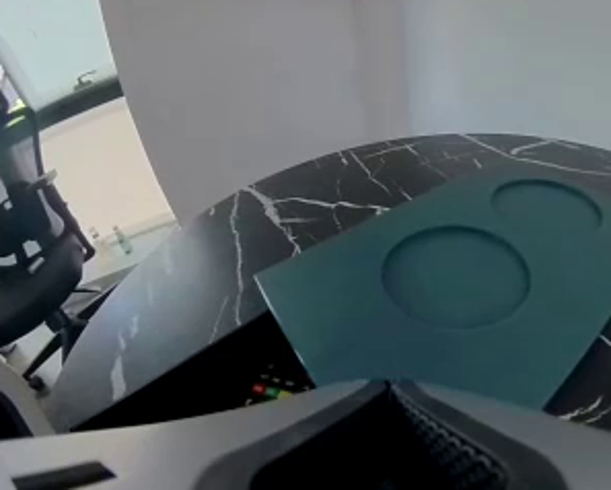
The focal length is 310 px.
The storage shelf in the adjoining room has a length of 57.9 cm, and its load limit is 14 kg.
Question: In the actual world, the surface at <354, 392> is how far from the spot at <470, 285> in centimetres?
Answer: Estimated: 8.6 centimetres.

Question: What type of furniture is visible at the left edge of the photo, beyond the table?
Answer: An office chair

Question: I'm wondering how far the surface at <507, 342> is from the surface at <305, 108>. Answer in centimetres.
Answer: It's about 147.5 centimetres.

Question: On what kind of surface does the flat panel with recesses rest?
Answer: A dark, marble-patterned tabletop with white veins

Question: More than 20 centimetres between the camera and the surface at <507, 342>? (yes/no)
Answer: No.

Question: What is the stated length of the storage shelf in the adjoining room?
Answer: 57.9 cm

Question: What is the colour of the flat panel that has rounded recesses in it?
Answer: Teal

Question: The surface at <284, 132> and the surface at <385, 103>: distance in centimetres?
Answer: Looks like 50.9 centimetres.

